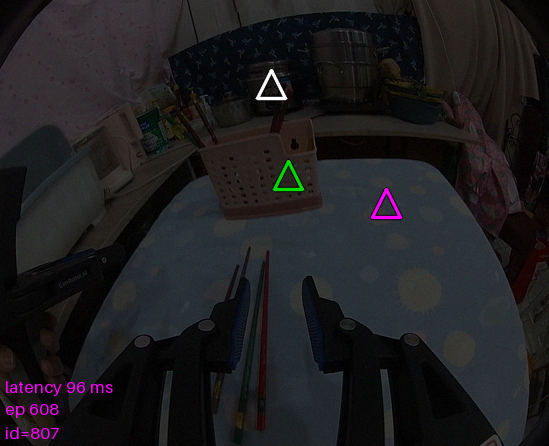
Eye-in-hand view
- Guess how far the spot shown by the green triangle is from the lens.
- 336 mm
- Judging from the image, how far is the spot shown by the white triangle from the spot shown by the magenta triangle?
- 734 mm
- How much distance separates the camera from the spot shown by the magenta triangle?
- 345 mm
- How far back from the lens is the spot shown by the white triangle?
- 780 mm
